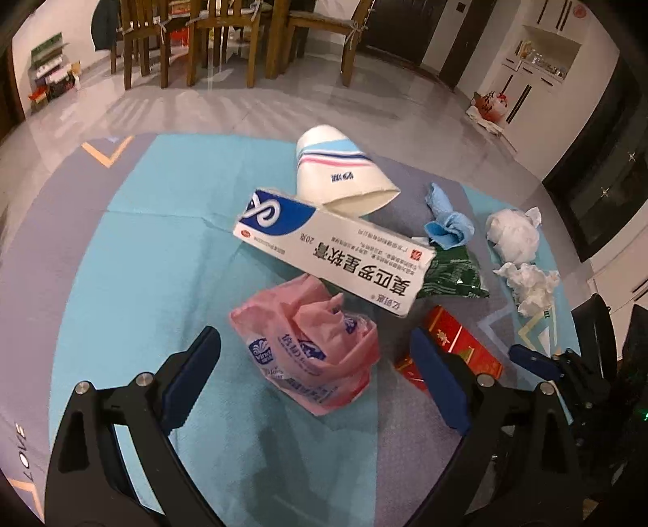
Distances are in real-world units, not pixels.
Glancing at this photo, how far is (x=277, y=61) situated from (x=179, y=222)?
1.423 m

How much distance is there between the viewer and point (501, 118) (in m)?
1.621

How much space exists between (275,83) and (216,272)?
1.389 meters

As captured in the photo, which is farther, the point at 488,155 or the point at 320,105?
the point at 488,155

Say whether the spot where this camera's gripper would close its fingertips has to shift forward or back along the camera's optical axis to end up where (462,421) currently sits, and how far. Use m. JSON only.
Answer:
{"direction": "back", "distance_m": 0.074}

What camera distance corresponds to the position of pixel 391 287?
0.132 meters

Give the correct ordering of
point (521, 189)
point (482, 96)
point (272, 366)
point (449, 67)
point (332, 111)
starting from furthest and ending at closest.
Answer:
point (449, 67), point (482, 96), point (521, 189), point (332, 111), point (272, 366)

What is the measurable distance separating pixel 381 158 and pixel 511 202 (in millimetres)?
1277

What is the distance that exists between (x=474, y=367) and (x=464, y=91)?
3.630 m

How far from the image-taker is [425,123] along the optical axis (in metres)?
1.259

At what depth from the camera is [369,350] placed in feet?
0.387

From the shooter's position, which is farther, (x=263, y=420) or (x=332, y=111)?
(x=332, y=111)

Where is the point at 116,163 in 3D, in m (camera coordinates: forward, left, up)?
(0.208, 0.235, 0.115)

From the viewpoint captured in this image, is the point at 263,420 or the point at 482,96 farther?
the point at 482,96

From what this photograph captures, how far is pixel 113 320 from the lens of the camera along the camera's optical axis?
134mm

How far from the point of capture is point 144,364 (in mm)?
127

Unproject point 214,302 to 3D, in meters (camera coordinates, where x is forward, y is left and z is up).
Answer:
(0.161, 0.069, -0.029)

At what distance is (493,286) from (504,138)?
98.83 inches

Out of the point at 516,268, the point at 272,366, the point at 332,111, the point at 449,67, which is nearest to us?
the point at 272,366

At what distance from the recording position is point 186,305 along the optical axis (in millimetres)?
155

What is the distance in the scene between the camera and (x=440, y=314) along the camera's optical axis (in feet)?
0.550

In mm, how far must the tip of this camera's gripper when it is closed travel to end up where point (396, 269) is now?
55

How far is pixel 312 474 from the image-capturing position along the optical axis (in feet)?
0.373

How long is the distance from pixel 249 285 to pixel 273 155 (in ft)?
0.505

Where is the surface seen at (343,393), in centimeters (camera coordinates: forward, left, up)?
(11.7, -1.6, -6.9)

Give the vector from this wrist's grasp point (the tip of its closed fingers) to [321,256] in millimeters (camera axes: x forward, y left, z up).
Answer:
(23, -5, 37)

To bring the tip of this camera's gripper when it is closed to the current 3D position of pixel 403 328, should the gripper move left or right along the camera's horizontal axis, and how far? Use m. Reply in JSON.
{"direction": "right", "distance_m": 0.069}
